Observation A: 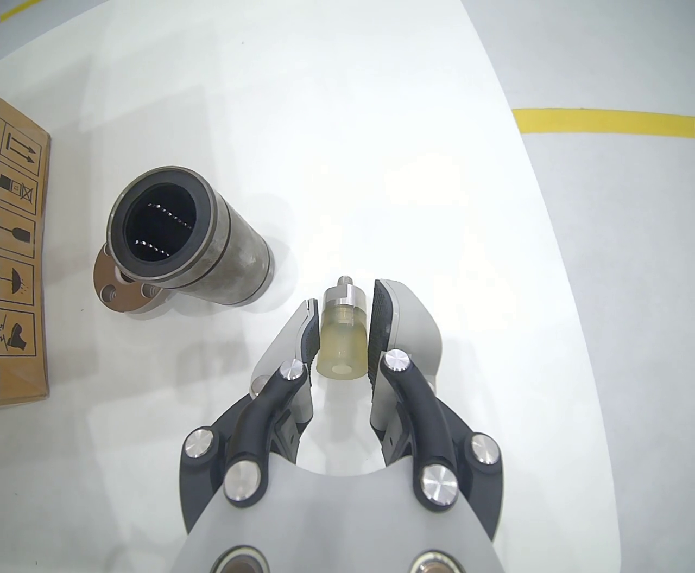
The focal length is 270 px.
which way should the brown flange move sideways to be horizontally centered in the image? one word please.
right
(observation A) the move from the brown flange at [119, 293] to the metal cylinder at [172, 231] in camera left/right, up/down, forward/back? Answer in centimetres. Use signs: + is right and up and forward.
(+4.6, +3.3, -2.0)
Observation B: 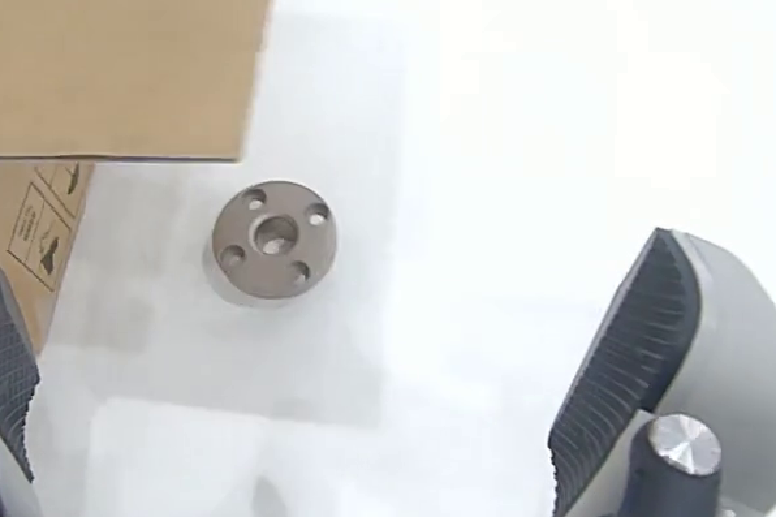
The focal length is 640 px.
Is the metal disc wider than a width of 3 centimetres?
Yes.
